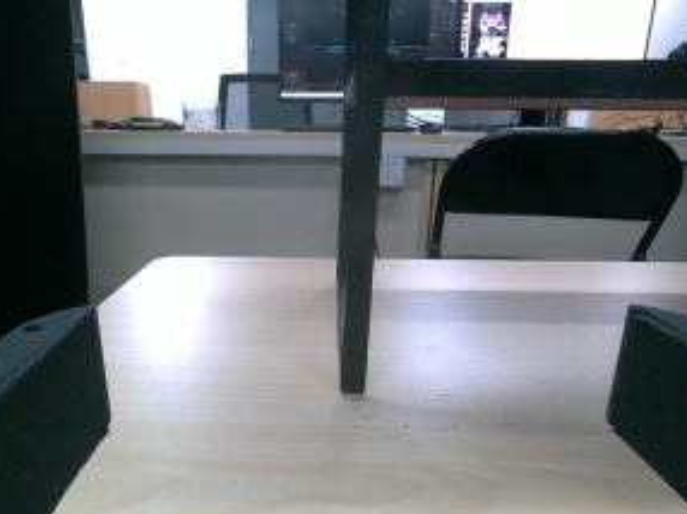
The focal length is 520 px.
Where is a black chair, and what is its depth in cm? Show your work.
Pixel: (553, 181)
Endpoints: (441, 190), (679, 196)
Apparent size = sqrt((679 - 441)^2 + (196 - 190)^2) = 238 px
Real size ≈ 44.2 cm
Depth = focal length * real size / apparent size = 520 * 44.2 / 238 = 96.6 cm
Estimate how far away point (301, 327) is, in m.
0.370
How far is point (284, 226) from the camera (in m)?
1.541
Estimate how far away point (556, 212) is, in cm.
101.1
